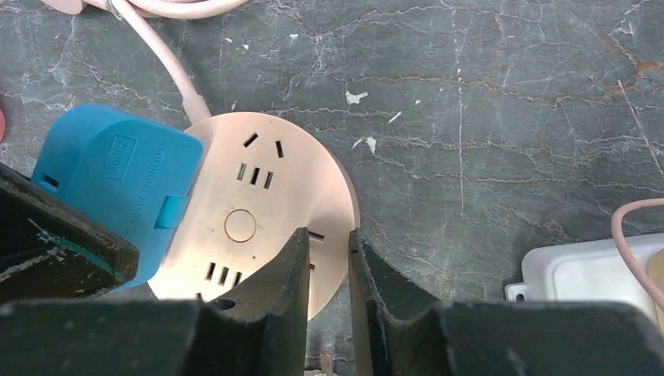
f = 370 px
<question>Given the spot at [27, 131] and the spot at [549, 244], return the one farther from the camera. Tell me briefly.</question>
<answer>Probably the spot at [27, 131].</answer>
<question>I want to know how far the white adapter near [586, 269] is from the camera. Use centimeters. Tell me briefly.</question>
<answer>Estimated at 13.6 centimetres.</answer>
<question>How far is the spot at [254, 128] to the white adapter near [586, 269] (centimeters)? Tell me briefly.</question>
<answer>Somewhere around 14.3 centimetres.</answer>
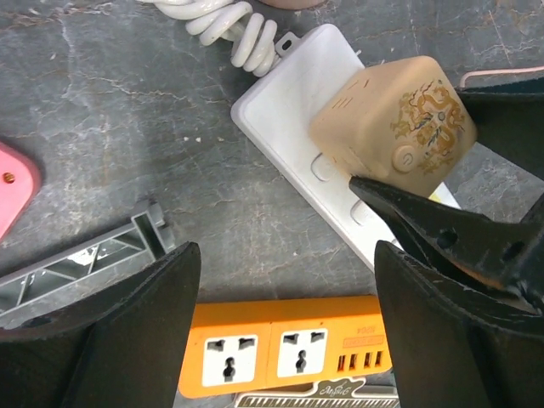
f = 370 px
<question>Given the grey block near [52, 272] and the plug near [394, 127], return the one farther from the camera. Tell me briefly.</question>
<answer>Probably the grey block.</answer>
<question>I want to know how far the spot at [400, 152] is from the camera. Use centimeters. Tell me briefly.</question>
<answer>Estimated at 16.7 centimetres.</answer>
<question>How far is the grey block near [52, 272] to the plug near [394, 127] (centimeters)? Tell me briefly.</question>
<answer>Somewhere around 19.2 centimetres.</answer>
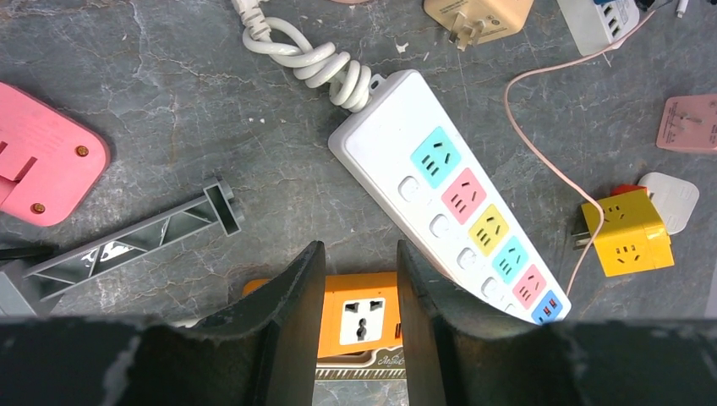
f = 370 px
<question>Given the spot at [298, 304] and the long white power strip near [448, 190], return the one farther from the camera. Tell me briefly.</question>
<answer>Probably the long white power strip near [448, 190].</answer>
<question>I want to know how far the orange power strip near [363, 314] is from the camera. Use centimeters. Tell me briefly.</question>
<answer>Estimated at 26.4 centimetres.</answer>
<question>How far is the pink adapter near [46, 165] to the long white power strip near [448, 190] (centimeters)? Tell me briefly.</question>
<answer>Somewhere around 24.4 centimetres.</answer>
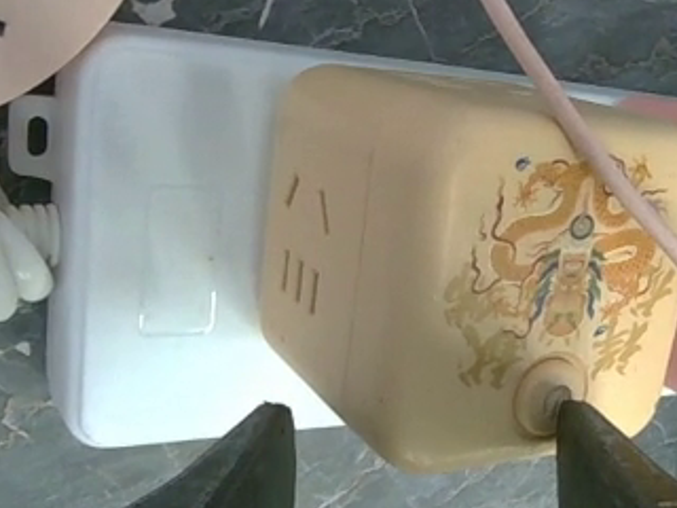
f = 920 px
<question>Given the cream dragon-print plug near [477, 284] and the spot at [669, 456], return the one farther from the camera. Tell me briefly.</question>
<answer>Probably the spot at [669, 456].</answer>
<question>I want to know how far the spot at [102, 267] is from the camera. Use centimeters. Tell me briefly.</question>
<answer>Estimated at 16.6 centimetres.</answer>
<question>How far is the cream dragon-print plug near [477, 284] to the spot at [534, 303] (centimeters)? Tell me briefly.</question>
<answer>Somewhere around 1.1 centimetres.</answer>
